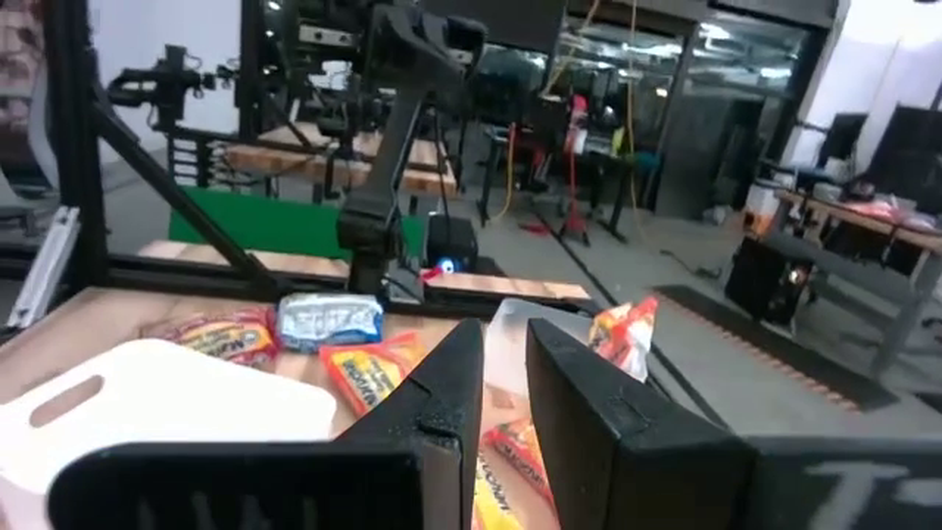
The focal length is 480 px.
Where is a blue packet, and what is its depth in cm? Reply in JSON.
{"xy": [321, 318], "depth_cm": 58.9}
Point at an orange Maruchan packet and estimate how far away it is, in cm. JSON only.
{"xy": [368, 367], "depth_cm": 51.6}
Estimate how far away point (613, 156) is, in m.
4.558
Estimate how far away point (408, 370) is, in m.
0.516
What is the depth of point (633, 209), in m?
5.346
